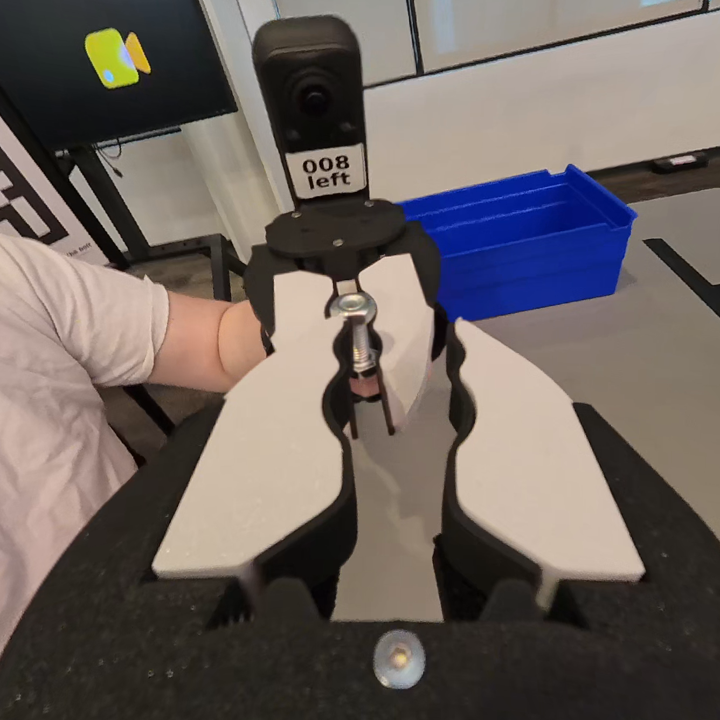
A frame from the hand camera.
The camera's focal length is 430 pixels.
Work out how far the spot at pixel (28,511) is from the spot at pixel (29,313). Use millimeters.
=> About 160 millimeters
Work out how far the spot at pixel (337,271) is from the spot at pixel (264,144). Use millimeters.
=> About 2561 millimeters
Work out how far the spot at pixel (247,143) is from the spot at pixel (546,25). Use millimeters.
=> About 1804 millimeters
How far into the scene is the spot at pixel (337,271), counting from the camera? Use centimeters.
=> About 22.0 centimeters
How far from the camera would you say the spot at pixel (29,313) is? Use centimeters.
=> About 39.4 centimeters
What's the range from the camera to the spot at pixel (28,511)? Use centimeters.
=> About 36.5 centimeters
